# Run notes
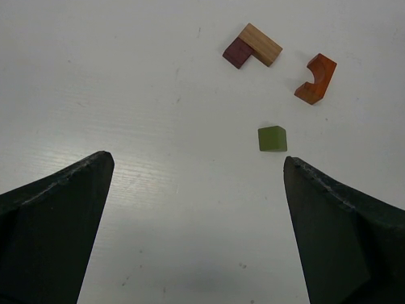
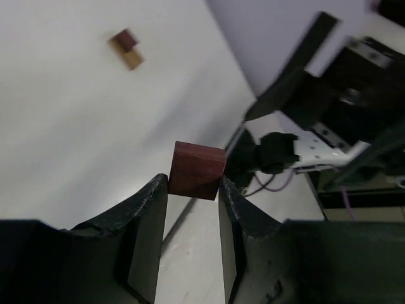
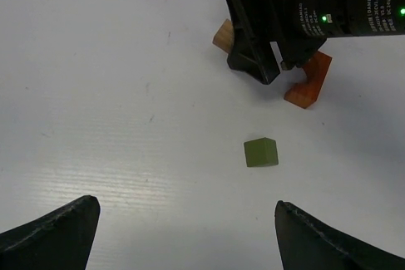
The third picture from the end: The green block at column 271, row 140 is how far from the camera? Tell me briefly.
I'd estimate 40.0cm.
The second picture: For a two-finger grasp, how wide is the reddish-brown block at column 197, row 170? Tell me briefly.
3.0cm, roughly.
